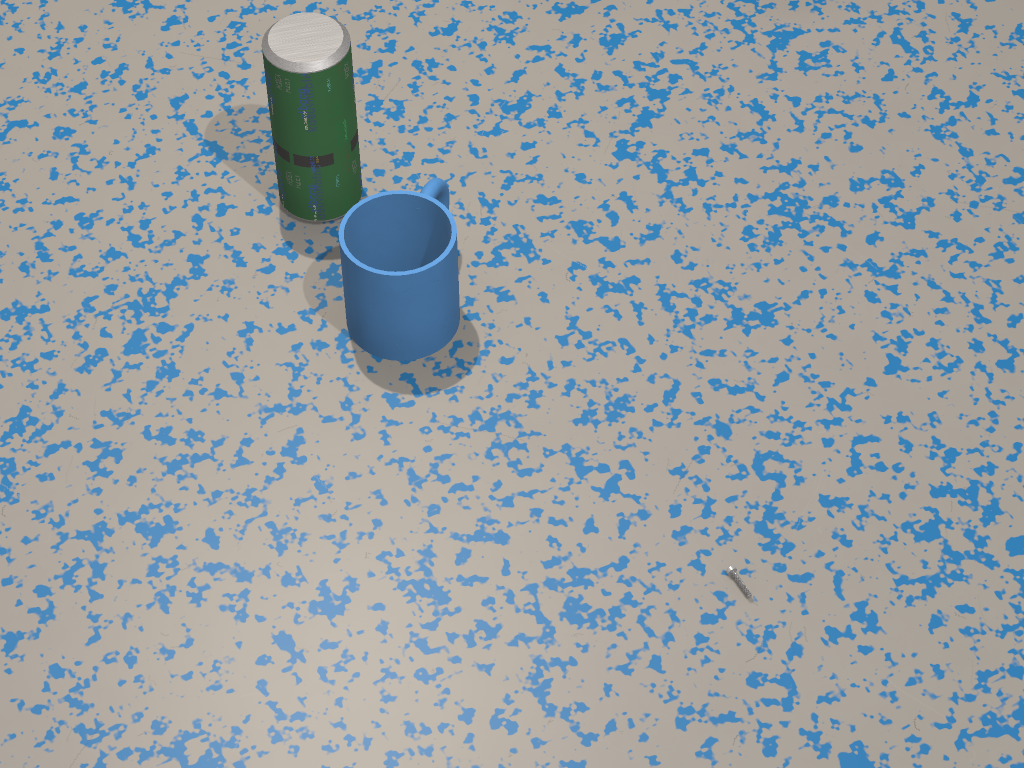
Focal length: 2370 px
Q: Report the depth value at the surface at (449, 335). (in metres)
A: About 1.43 m
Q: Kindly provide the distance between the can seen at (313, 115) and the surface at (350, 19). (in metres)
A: About 0.22 m
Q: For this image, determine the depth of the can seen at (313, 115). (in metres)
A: About 1.42 m
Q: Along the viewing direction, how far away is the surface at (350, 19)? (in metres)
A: About 1.62 m
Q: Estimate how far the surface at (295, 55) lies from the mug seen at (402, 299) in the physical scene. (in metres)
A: About 0.16 m
